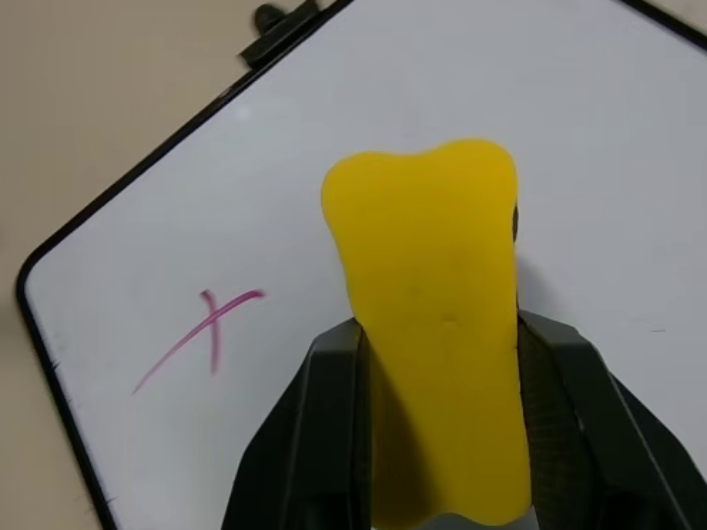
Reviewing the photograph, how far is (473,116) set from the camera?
0.16 m

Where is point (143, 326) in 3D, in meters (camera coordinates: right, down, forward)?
(-0.060, 0.018, 0.164)

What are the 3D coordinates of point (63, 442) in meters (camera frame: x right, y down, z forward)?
(-0.082, 0.050, 0.161)

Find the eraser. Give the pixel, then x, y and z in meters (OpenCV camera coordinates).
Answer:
(435,321), at (0.014, 0.009, 0.092)

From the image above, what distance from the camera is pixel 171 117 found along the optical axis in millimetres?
194

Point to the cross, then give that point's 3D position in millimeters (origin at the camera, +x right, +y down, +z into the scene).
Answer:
(214, 321), at (-38, 16, 157)

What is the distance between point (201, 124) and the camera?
187 millimetres

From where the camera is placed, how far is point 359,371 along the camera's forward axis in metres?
0.08

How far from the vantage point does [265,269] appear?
0.521 feet

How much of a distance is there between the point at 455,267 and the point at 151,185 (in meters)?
0.12

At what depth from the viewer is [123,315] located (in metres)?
0.17

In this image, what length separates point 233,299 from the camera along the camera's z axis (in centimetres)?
15.8

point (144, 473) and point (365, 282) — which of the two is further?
point (144, 473)

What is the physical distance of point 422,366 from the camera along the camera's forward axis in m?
0.09

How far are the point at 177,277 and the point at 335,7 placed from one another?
0.10 metres

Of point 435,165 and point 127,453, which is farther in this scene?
point 127,453

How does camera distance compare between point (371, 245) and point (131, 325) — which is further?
point (131, 325)

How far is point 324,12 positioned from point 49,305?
12.8 cm

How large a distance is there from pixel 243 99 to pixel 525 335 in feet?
0.43
